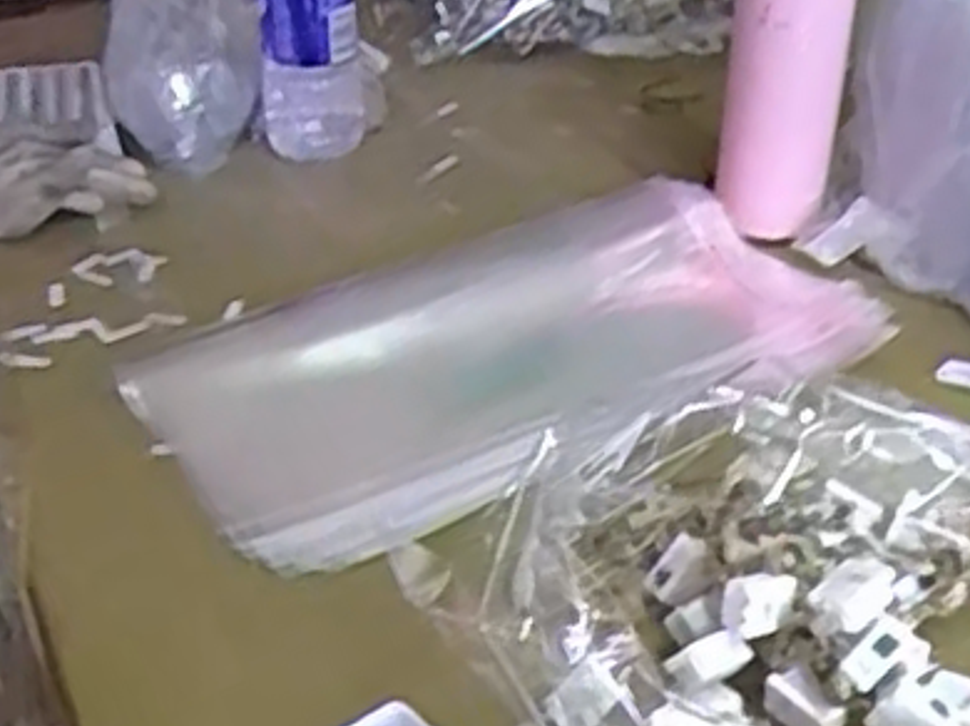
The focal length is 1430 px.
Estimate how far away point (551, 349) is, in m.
0.699
